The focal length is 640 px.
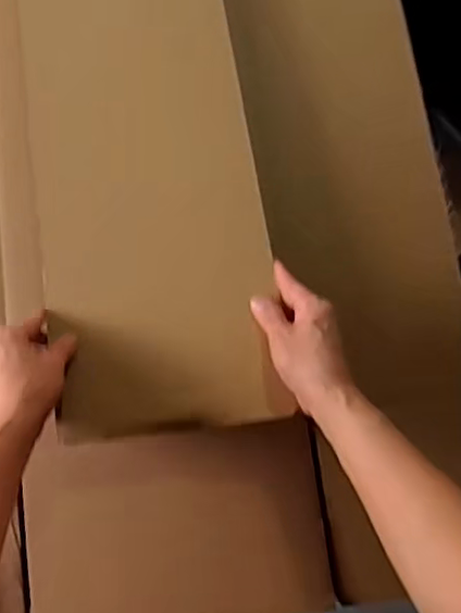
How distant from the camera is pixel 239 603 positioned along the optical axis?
0.601m

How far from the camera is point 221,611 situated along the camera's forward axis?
0.603 m

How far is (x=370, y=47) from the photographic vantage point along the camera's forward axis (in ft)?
2.296

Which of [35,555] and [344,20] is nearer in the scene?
[35,555]

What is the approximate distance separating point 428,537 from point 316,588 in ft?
0.644

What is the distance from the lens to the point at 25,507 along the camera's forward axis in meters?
0.570

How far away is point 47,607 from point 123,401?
21.1 centimetres

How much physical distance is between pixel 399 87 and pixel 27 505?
22.02 inches

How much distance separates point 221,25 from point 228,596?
1.899 ft

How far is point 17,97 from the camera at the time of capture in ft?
2.275

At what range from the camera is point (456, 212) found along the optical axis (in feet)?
4.301

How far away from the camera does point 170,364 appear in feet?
1.888

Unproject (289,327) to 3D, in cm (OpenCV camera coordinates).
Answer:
(4.9, 1.9, 55.0)

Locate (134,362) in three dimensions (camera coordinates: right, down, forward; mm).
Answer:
(-88, 52, 574)

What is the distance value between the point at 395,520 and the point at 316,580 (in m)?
0.171

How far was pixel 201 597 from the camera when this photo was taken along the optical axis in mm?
603

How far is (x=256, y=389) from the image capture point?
567mm

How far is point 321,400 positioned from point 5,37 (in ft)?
1.726

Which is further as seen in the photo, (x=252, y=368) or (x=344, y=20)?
(x=344, y=20)

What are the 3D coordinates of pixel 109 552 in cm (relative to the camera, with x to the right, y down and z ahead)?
(-11.5, 23.5, 58.6)
